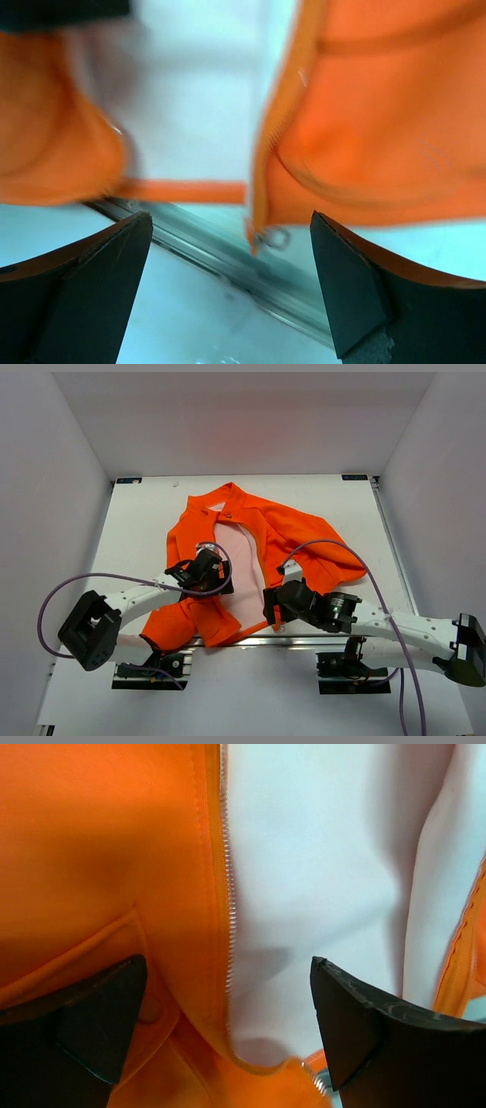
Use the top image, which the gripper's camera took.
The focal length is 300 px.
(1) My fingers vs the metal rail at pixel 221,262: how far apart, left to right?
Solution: 1.3 cm to the left
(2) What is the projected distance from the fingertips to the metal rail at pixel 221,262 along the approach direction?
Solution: 3.2 cm
